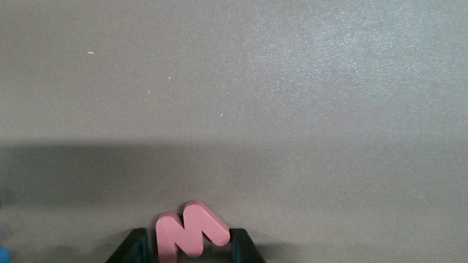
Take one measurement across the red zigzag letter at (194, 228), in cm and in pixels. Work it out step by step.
Real size: about 3.2 cm
Endpoints: (157, 244), (218, 218)
Size in the image = sqrt((218 - 157)^2 + (244 - 218)^2) = 66 px
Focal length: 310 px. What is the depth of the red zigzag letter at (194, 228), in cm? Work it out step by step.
Depth = focal length * real size / size in the image = 310 * 3.2 / 66 = 15.0 cm
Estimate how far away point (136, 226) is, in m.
0.155
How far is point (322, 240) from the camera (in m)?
0.153
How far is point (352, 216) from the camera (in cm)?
15.2
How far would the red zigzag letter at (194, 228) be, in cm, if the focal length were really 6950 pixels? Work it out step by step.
Depth = focal length * real size / size in the image = 6950 * 3.2 / 66 = 337.0 cm
